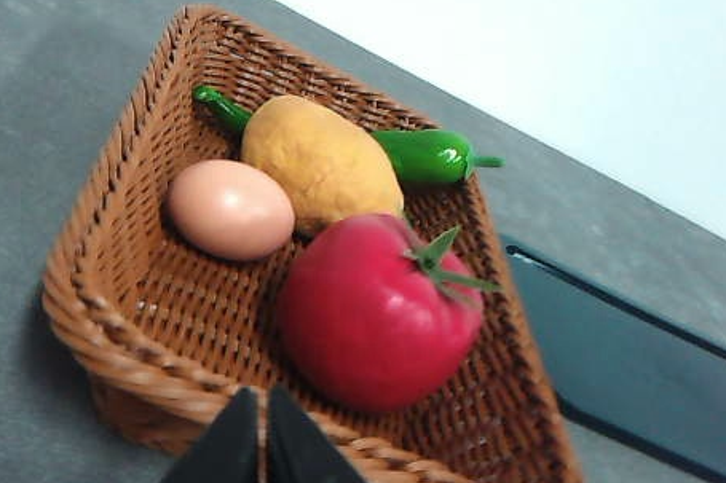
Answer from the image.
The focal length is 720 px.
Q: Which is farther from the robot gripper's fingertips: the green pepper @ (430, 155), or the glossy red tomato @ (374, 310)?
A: green pepper
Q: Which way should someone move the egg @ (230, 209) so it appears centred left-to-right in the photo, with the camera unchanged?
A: right
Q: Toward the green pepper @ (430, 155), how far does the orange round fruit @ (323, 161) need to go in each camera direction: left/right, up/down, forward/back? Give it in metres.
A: 0.065 right, 0.009 up and 0.059 forward
